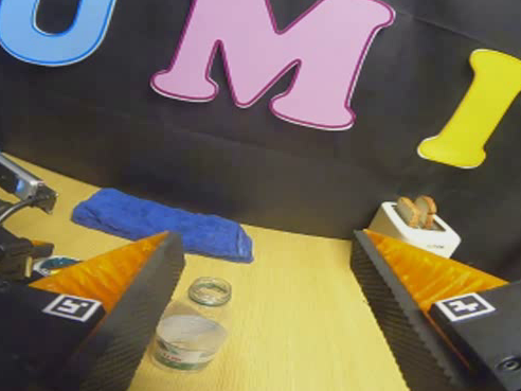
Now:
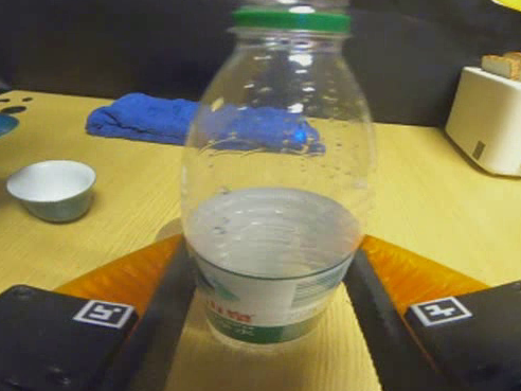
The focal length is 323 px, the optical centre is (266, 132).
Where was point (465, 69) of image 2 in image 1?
[383, 204]
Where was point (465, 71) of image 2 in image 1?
[382, 206]
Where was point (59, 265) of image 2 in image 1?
hidden
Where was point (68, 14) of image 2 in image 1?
[64, 111]
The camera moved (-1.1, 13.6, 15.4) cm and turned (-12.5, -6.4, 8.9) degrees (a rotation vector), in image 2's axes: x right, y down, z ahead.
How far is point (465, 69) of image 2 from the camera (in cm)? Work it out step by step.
Same point in image 1: (383, 204)
Lens distortion: too large to triangulate
Depth by eye ≈ 51.6 cm
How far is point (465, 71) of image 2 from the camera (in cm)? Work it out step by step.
Same point in image 1: (382, 206)
Lens distortion: too large to triangulate
Depth by eye ≈ 51.3 cm
